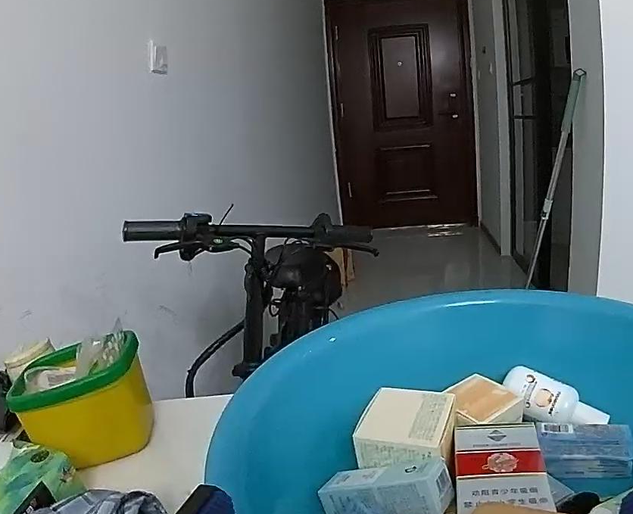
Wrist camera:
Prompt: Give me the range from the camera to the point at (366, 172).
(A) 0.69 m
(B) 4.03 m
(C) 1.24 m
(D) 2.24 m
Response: (B) 4.03 m

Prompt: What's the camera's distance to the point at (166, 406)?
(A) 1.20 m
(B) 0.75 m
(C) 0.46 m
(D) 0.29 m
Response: (C) 0.46 m

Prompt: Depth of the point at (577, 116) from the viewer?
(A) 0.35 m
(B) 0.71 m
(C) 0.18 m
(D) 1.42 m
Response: (D) 1.42 m

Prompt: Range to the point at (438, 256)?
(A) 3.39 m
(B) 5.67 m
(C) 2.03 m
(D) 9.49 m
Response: (A) 3.39 m

